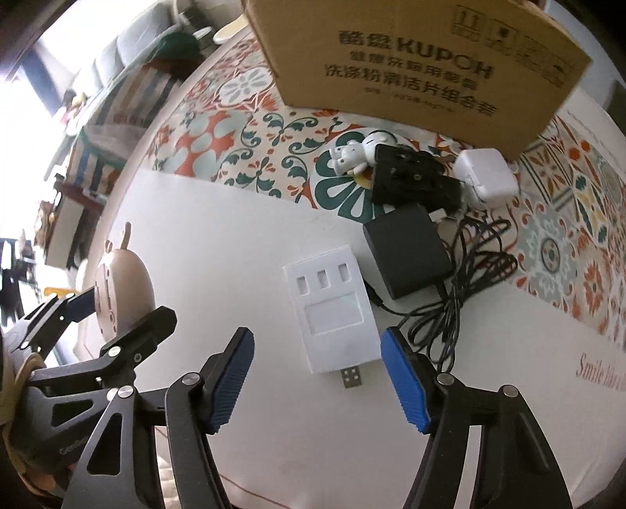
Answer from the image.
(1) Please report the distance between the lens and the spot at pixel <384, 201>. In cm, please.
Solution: 16.0 cm
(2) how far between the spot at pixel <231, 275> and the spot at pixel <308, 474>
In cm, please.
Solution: 17.7 cm
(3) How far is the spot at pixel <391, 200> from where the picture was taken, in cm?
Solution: 15.6 cm
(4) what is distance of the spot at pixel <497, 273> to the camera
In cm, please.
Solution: 12.5 cm
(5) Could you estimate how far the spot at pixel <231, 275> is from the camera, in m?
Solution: 0.181 m
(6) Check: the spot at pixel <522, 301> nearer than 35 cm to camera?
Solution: yes
